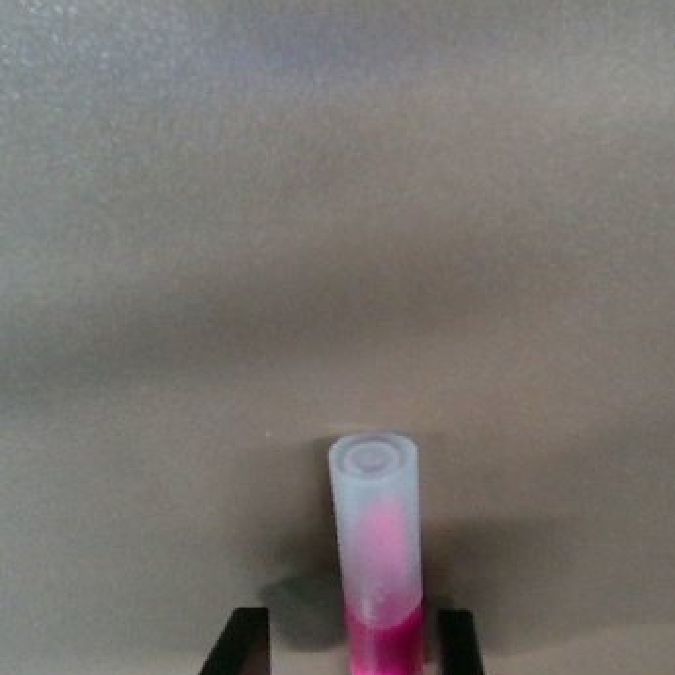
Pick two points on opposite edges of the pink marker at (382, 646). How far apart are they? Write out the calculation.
Physical span ~ 1.5 cm
Endpoints: (349, 648), (421, 644)
Span in the image = sqrt((421 - 349)**2 + (648 - 644)**2) = 72 px
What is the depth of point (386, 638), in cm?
15.1
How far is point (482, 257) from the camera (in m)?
0.12
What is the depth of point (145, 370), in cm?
13.5
